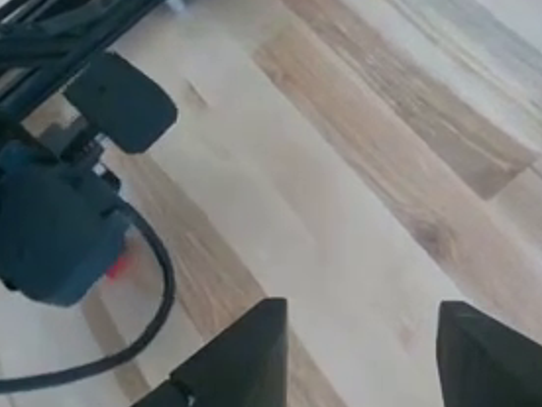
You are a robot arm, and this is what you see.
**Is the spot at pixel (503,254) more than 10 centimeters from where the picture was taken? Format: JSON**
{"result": true}

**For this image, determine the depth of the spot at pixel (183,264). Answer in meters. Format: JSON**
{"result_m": 0.409}

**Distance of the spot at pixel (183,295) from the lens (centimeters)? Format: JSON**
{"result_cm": 40.0}

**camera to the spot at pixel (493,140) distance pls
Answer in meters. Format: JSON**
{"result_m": 0.365}

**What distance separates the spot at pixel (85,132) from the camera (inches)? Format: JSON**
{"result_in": 13.7}

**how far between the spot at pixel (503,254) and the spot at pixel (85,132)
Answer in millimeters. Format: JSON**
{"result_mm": 235}

